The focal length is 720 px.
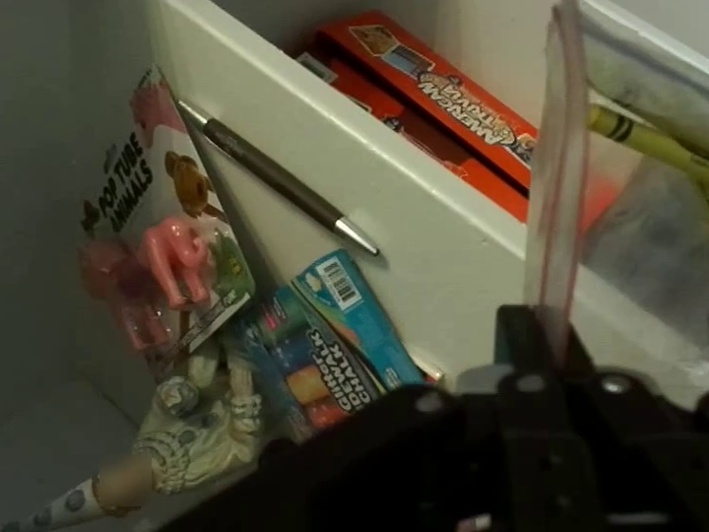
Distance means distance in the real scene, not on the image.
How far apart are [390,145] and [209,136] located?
0.353 ft

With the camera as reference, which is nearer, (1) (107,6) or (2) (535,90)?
(1) (107,6)

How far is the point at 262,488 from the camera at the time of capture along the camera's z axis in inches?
3.91

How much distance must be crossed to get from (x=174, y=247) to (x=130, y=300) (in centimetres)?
7.1

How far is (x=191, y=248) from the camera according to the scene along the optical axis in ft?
1.30

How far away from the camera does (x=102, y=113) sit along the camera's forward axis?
1.477 feet

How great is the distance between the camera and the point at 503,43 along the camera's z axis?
1.915 feet

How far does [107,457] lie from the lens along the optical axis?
0.63 metres

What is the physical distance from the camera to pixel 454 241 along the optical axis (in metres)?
0.32

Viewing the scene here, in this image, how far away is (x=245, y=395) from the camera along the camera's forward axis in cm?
44.5

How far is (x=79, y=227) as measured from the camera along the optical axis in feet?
1.78

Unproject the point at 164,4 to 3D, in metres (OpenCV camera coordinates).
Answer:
(-0.094, -0.131, 0.371)

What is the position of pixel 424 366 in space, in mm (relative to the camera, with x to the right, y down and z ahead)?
(36, 51, 364)

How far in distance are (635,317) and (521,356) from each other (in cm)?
16.8

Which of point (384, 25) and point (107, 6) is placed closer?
point (107, 6)

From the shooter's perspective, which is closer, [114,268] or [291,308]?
[291,308]

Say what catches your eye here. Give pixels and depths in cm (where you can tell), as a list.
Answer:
- red game box (450,97): 59.2 cm
- doll (183,441): 44.1 cm
- pen (278,176): 36.6 cm
- chalk pack (342,343): 35.6 cm
- clear plastic bag (672,259)

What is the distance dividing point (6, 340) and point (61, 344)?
6.4 centimetres
